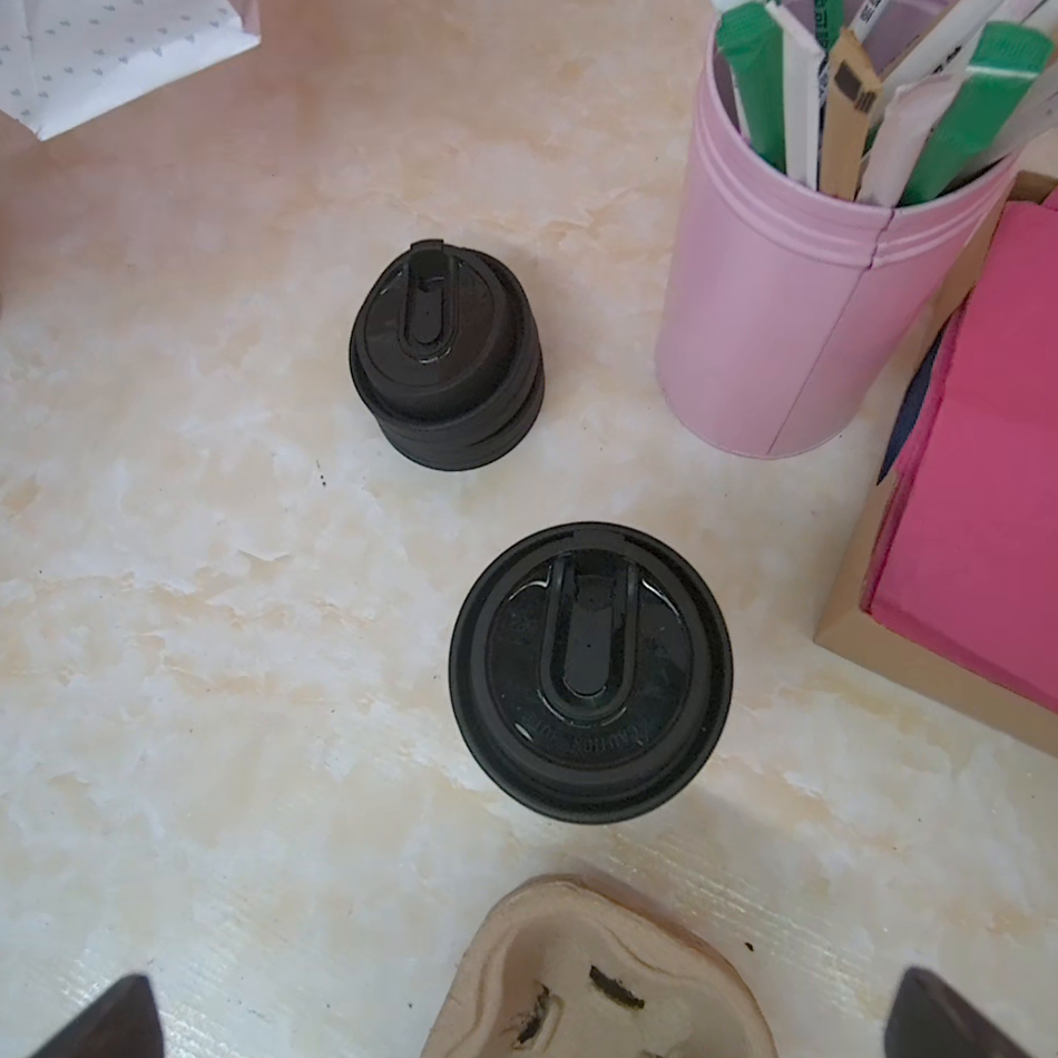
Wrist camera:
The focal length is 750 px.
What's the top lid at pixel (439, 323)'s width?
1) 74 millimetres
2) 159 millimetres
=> 1)
